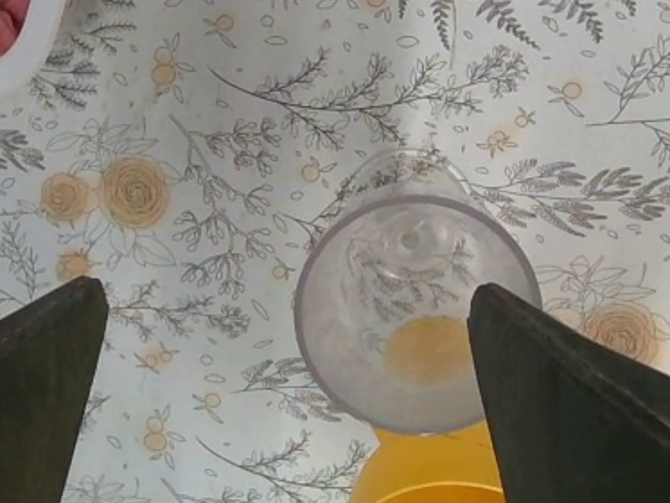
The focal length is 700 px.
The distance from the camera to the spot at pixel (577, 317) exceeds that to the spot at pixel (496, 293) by 8.7 inches.
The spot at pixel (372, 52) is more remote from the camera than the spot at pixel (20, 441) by 9.6 inches.
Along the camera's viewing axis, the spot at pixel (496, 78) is 13.6 inches out.
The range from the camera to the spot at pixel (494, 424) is 5.3 inches.
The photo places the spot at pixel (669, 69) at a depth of 13.3 inches.
